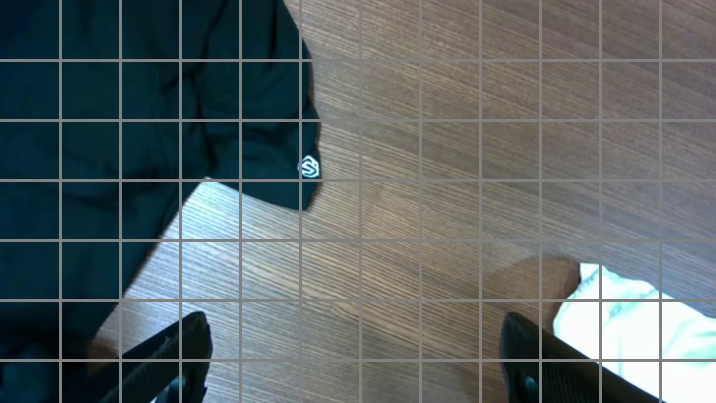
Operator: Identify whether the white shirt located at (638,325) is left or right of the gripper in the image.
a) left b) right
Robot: b
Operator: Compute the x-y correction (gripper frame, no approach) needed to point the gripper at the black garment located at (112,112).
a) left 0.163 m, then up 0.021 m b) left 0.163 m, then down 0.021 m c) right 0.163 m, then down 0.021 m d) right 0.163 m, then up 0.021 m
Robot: a
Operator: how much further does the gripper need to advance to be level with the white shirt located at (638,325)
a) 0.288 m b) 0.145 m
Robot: b
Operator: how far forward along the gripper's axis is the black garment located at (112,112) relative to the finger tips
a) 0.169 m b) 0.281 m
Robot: a
